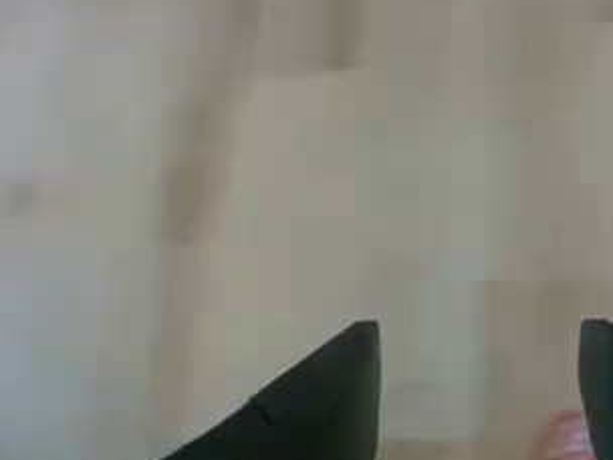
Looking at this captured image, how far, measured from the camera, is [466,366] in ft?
0.635

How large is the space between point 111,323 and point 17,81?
114 mm

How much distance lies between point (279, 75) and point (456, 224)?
3.53 inches

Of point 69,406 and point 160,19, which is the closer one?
point 69,406

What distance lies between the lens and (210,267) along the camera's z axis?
231mm

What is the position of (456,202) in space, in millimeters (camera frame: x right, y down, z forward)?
(50, -9, 210)

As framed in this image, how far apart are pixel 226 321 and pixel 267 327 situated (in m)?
0.014

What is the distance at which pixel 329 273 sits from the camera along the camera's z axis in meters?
0.217

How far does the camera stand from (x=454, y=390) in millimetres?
193

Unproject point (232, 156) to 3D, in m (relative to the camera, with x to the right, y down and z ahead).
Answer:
(-0.025, -0.026, 0.243)

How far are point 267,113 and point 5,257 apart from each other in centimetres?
10.8

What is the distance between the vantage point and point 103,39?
27.9 centimetres

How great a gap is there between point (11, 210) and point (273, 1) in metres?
0.126

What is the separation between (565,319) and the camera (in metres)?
0.188

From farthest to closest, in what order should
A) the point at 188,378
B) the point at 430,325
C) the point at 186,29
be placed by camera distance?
1. the point at 186,29
2. the point at 188,378
3. the point at 430,325

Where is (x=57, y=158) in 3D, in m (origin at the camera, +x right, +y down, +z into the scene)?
(-0.092, -0.027, 0.266)

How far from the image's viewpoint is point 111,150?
260mm

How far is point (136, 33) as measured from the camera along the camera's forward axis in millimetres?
275

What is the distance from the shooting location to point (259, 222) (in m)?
0.231

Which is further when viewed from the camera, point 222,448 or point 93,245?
point 93,245

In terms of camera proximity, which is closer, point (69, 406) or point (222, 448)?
point (222, 448)

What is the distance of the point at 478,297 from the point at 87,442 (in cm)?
13.4

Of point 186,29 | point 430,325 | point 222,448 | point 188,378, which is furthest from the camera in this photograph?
point 186,29
